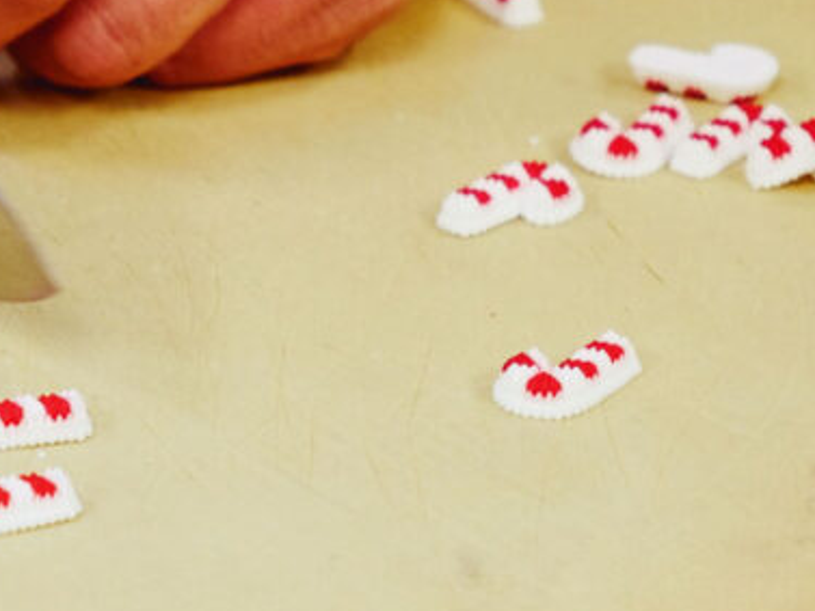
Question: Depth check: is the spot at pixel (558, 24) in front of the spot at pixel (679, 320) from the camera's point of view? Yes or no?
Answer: no

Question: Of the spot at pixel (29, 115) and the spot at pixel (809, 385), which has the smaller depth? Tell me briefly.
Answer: The spot at pixel (809, 385) is closest.

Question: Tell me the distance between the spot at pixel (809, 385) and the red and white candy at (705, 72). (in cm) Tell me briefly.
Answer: I get 11.1 centimetres.

